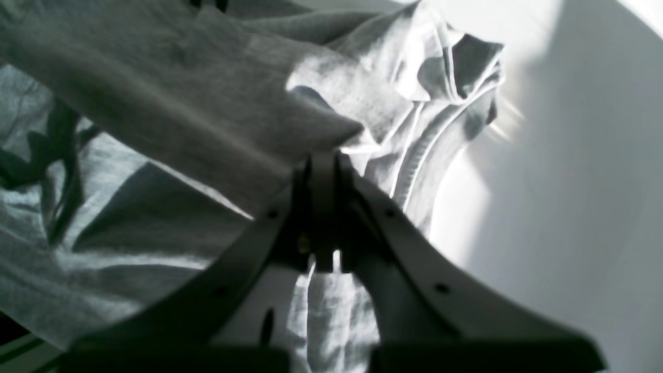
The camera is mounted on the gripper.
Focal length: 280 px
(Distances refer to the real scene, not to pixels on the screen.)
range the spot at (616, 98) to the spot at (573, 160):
2.4 inches
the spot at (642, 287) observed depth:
9.2 inches
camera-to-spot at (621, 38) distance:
8.6 inches
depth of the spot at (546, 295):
8.9 inches
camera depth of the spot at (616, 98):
8.6 inches
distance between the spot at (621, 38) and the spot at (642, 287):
8.1 inches
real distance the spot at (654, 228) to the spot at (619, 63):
5.5 inches
